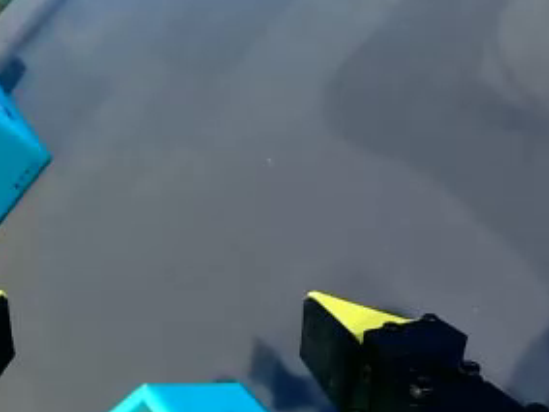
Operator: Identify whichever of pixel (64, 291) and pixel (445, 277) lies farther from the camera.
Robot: pixel (64, 291)
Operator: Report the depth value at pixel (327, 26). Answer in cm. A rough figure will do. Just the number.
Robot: 46
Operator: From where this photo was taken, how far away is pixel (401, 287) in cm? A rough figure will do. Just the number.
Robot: 33
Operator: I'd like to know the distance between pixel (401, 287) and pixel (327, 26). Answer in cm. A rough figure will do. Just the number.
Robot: 31
